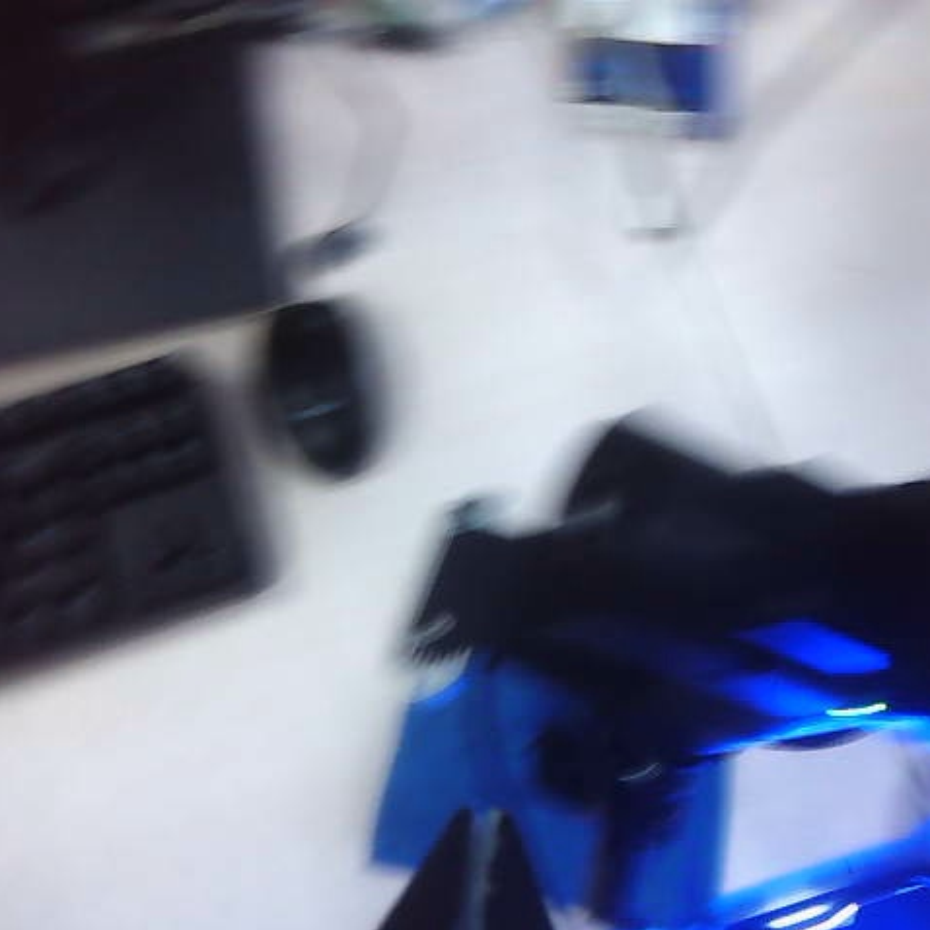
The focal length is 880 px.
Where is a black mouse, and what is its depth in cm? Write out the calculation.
Position in the image: (316, 380)
Edge pixels: (265, 393), (372, 387)
Apparent size = sqrt((372 - 265)**2 + (393 - 387)**2) = 107 px
Actual size ~ 5.6 cm
Depth = focal length * actual size / apparent size = 880 * 5.6 / 107 = 46.1 cm
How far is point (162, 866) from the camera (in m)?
0.419
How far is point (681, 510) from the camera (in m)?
0.218
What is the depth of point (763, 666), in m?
0.216
